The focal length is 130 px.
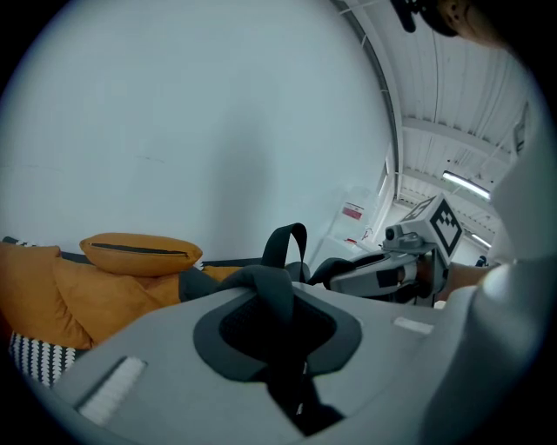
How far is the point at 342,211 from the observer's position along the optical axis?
106.5 cm

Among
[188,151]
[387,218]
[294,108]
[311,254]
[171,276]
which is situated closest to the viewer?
[171,276]

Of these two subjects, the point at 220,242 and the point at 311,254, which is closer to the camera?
the point at 220,242

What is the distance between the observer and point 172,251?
0.32 metres

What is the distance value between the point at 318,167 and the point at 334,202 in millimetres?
404

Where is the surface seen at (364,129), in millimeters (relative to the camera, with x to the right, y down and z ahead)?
(828, -872, 973)

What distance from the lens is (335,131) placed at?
740 millimetres

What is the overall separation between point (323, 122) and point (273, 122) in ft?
1.20

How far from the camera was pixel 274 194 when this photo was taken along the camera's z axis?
64.5 centimetres

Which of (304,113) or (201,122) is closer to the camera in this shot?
(201,122)

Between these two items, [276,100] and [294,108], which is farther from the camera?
[294,108]

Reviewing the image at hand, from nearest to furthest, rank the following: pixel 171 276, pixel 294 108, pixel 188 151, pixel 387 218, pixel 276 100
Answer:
pixel 171 276 → pixel 188 151 → pixel 276 100 → pixel 294 108 → pixel 387 218

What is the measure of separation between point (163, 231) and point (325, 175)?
0.94 meters

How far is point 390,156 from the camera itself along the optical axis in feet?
7.06

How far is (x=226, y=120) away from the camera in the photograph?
383 mm

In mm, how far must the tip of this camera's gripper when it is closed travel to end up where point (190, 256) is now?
369

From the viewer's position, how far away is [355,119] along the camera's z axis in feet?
2.73

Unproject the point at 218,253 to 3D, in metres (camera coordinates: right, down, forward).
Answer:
(-0.276, 0.152, 0.569)

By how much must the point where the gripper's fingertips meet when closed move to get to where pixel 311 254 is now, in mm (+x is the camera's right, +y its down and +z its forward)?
(290, 246, 1021)

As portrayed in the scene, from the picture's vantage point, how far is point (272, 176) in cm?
59.9

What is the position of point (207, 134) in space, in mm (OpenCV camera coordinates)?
(-238, -294, 367)

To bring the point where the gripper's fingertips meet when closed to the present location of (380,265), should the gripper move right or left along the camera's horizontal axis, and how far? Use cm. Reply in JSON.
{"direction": "right", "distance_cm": 9.8}

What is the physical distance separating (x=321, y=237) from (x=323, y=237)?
1.6cm

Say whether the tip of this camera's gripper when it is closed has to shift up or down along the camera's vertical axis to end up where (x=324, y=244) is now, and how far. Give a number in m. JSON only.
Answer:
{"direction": "down", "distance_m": 0.158}

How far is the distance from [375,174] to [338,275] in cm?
211.8

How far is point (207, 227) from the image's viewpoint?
1.628 ft

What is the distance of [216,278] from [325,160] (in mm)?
883
